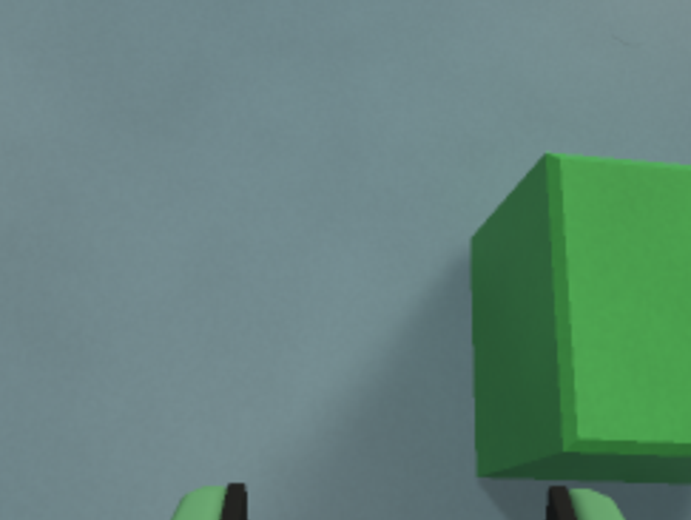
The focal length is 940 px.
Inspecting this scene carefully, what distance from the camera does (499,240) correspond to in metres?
0.124

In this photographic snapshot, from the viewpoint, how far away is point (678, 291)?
0.341ft

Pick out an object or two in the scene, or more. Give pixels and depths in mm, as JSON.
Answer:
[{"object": "block", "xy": [655, 328], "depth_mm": 102}]

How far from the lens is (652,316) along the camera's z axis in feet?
0.336

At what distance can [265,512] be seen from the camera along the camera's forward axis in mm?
123

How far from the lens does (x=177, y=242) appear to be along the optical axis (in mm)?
132

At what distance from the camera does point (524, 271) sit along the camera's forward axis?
0.370ft

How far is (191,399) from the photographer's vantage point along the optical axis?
4.95 inches
